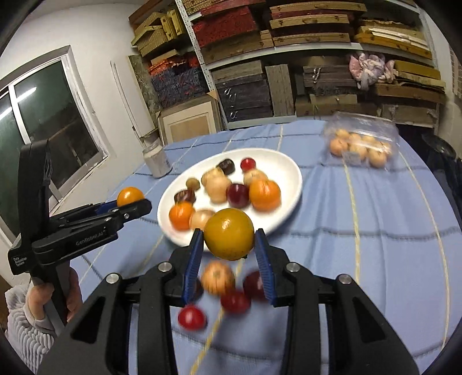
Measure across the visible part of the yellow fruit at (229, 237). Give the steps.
Actual span ≈ 3.9 cm
Endpoints: (223, 209), (235, 260)
Apparent span = √((235 - 223)² + (260 - 209)²) = 52 px
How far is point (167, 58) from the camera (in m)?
1.23
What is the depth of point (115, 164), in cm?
125.4
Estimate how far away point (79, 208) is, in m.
0.17
